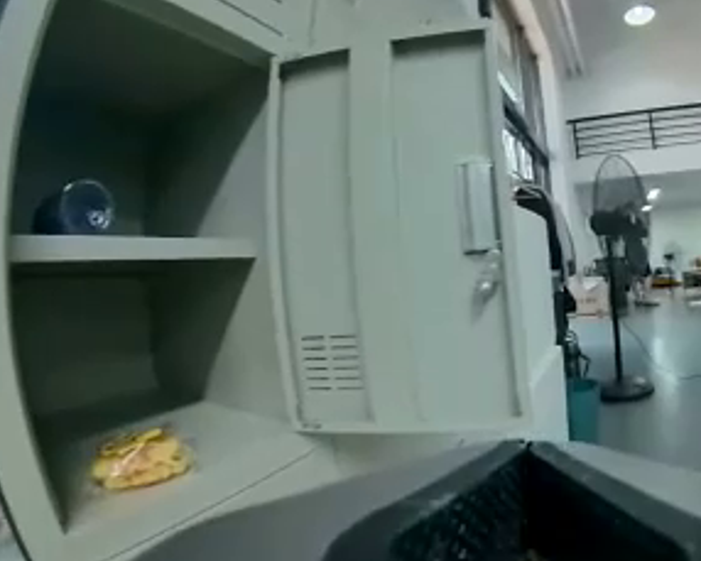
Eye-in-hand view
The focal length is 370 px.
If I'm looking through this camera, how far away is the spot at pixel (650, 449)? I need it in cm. That's 113.6 centimetres.
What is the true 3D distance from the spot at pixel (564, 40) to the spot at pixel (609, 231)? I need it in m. 4.312 metres or so.
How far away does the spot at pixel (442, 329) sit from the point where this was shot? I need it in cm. Somewhere near 35.2 centimetres.
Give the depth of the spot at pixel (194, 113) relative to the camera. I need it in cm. I'd say 57.0 centimetres.
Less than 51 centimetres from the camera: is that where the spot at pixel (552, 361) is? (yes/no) no
